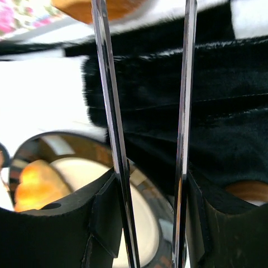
Of the tan bun at (x=79, y=8) and the golden-orange croissant at (x=36, y=181), the fingers are closer to the tan bun.
